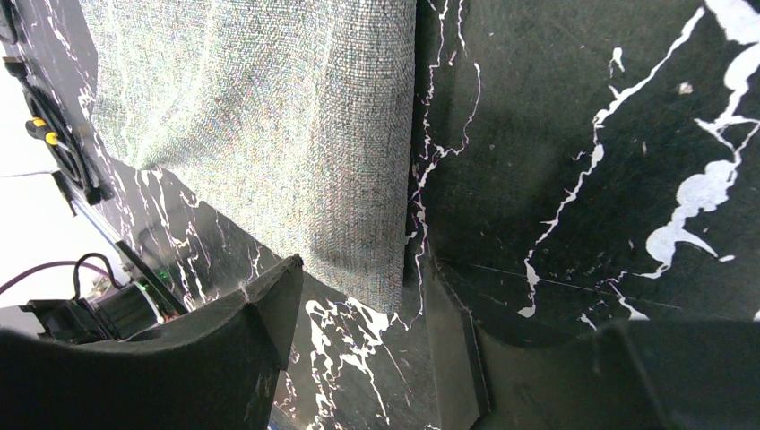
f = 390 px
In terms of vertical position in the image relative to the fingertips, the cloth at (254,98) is further up.
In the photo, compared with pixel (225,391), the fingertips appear higher.
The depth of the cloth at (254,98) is 0.159 m.
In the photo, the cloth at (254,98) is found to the left of the gripper.
